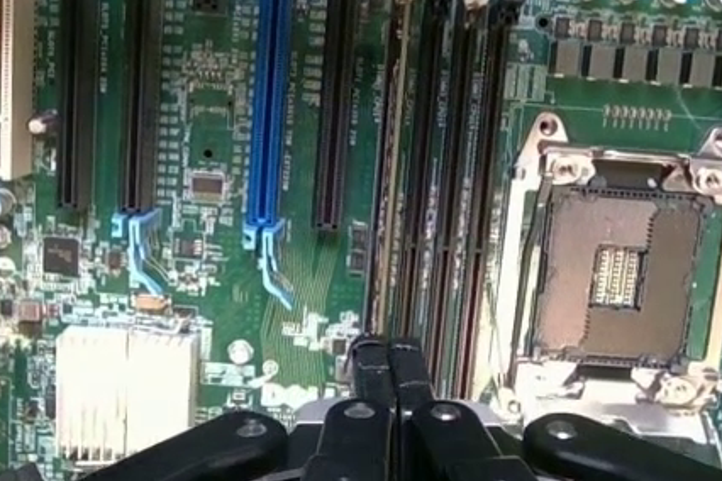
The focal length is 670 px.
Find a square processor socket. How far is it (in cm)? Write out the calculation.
Pixel: (619, 276)
Edge pixels: (610, 363), (630, 192)
Size in the image = √((630 - 610)² + (363 - 192)²) = 172 px
Physical size ≈ 5.7 cm
Depth = focal length · physical size / size in the image = 670 · 5.7 / 172 = 22.2 cm
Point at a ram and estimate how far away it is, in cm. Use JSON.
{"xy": [394, 158], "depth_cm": 21.1}
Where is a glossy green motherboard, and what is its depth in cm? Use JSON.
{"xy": [214, 259], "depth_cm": 21.8}
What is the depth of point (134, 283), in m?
0.218
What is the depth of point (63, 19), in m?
0.203
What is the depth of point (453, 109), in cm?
20.8
